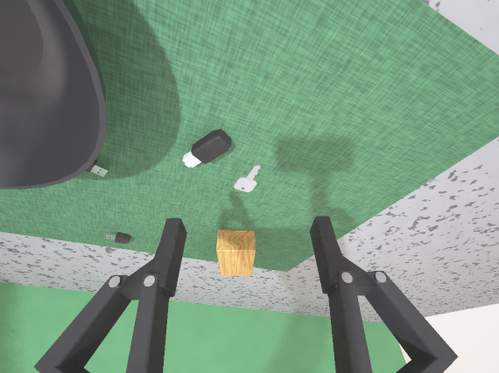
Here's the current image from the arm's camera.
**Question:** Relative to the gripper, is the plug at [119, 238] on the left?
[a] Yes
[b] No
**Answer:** a

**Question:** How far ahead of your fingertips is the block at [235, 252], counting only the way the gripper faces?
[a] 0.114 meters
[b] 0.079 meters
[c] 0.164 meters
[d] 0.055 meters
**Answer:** d

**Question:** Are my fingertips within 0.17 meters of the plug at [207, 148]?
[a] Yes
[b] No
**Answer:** a

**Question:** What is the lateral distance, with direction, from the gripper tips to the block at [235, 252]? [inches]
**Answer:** 0.7 inches to the left

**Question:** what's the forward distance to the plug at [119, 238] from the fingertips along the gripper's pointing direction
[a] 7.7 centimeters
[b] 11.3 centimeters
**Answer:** a

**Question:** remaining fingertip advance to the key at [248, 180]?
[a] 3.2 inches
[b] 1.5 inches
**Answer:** a

